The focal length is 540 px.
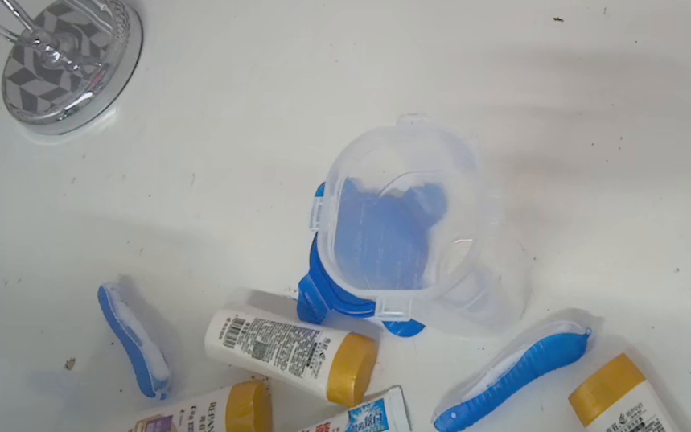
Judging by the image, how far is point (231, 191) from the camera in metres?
0.46

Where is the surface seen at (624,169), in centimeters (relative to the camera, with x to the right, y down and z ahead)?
(18.8, -2.9, 33.1)

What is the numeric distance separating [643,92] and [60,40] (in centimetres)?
54.1

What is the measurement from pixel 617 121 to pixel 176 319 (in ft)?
1.16

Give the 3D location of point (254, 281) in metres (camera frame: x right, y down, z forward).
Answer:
(-0.062, 0.047, 0.424)

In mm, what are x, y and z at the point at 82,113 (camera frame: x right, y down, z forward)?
(-237, -89, 569)

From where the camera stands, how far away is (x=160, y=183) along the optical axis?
50.1cm

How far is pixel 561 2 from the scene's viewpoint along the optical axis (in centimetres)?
39.4

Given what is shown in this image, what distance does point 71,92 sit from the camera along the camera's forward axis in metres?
0.57

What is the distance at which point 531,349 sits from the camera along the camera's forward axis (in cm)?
30.4

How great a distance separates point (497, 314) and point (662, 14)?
0.25 m

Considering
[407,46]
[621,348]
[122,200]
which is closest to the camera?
[621,348]

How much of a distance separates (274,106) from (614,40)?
27.9cm

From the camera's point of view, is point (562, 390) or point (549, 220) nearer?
point (562, 390)

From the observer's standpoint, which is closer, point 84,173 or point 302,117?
point 302,117

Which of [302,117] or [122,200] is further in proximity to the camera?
[122,200]

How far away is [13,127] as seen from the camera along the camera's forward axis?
0.61 metres

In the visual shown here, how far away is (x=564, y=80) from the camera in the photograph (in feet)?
1.22

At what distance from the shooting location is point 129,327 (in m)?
0.45

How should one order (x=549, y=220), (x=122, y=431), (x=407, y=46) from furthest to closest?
(x=407, y=46)
(x=122, y=431)
(x=549, y=220)

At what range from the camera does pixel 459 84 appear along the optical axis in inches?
16.09

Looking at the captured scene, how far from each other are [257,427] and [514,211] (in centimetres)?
21.4

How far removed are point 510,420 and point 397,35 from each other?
0.29m
